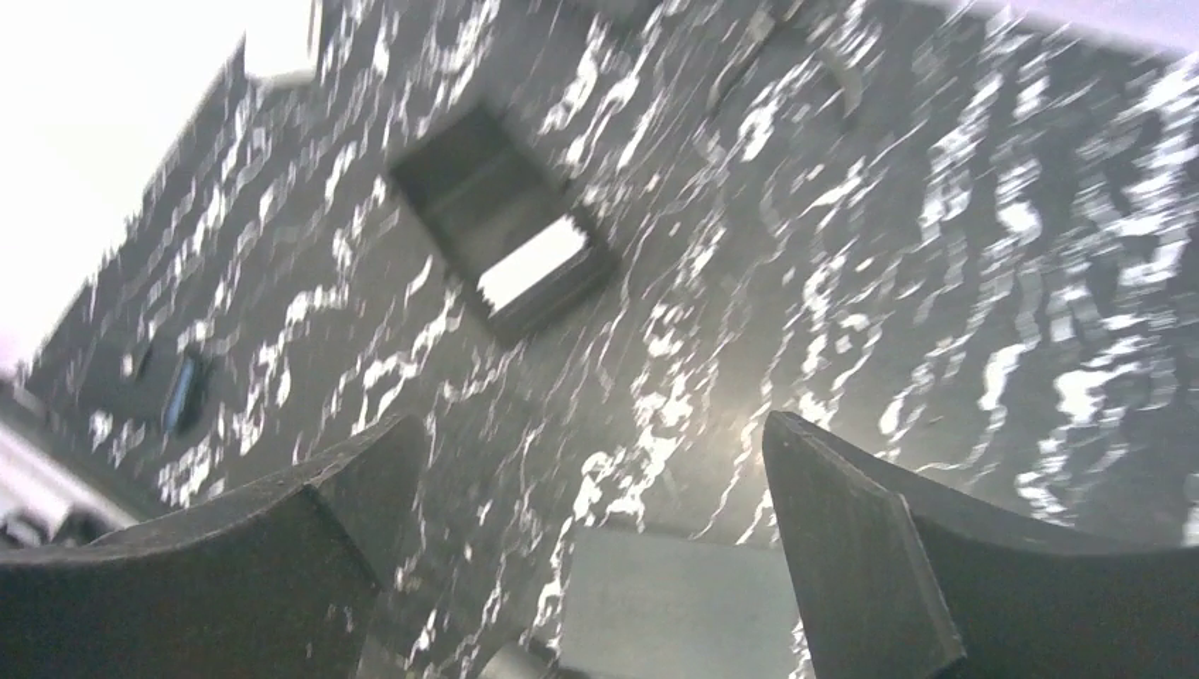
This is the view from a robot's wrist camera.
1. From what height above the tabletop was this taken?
488 mm
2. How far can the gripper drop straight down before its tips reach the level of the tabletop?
342 mm
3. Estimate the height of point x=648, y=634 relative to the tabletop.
26 mm
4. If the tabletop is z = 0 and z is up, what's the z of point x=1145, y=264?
0 mm
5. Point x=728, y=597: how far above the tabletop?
26 mm
